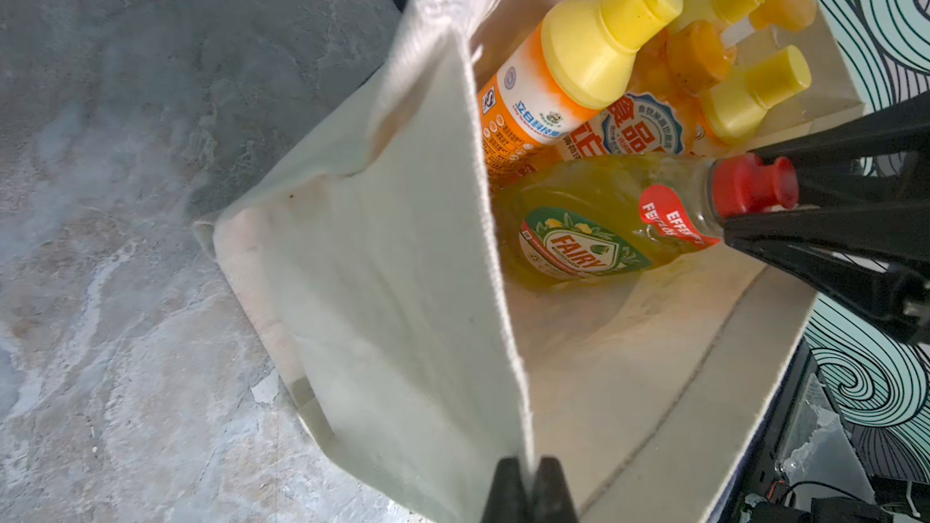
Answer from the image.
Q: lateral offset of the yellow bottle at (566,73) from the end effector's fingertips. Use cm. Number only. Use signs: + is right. +2.2
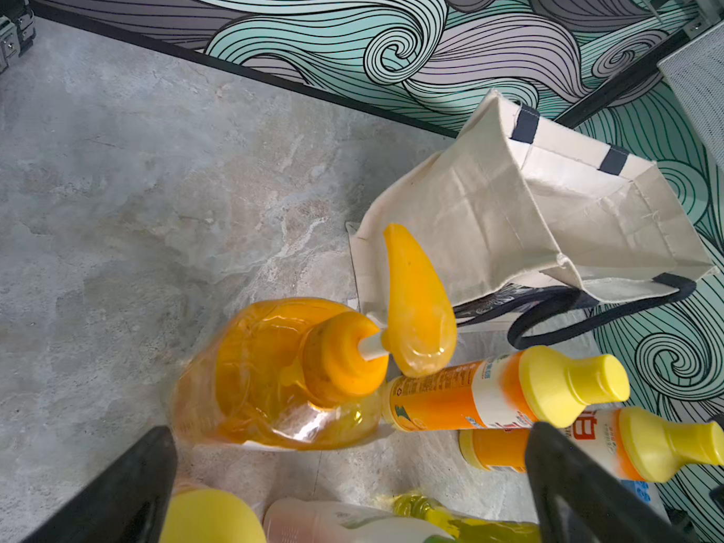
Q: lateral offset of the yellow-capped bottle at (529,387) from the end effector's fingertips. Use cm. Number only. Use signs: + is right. +13.2
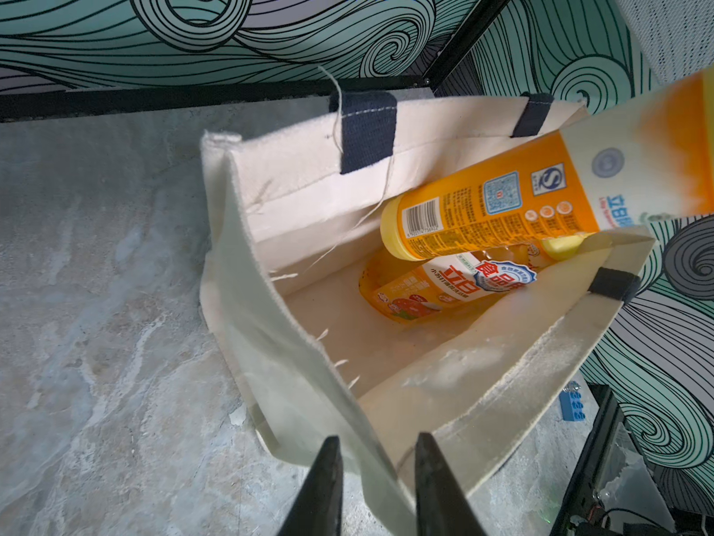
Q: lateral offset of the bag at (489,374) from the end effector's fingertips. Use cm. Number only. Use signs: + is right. +6.8
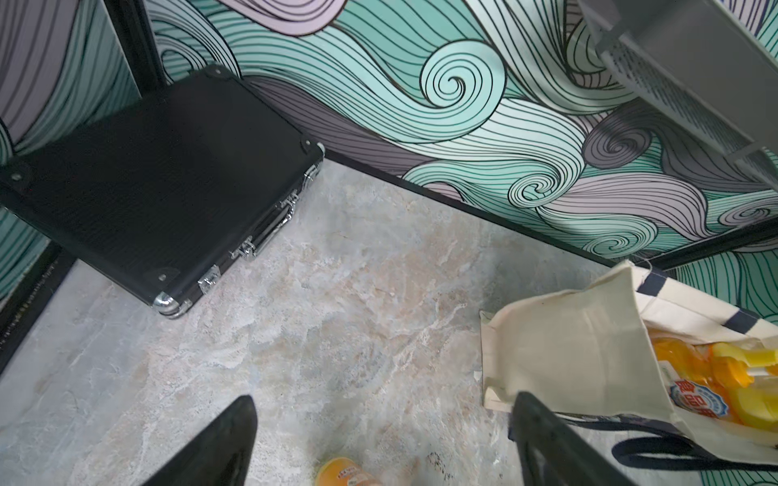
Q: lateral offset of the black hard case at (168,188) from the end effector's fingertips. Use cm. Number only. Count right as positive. -25.0
